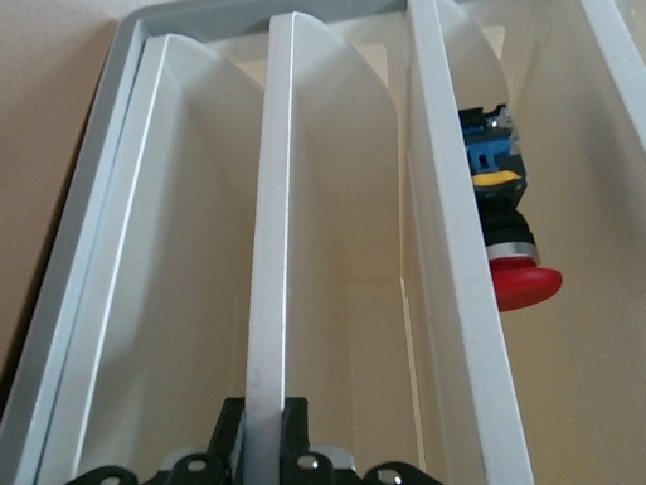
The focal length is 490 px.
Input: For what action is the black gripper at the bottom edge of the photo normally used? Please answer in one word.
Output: Grasping
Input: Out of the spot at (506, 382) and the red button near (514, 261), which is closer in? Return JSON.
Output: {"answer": "spot at (506, 382)"}
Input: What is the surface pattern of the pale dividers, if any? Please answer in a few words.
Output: Plain, with no printed pattern
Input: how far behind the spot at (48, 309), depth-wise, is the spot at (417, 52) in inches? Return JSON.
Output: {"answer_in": 1.9}
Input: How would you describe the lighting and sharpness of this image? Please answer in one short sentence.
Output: The image is dimly lit and slightly soft, with a warm tint in places.
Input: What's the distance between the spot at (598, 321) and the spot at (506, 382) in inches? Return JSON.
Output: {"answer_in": 3.3}
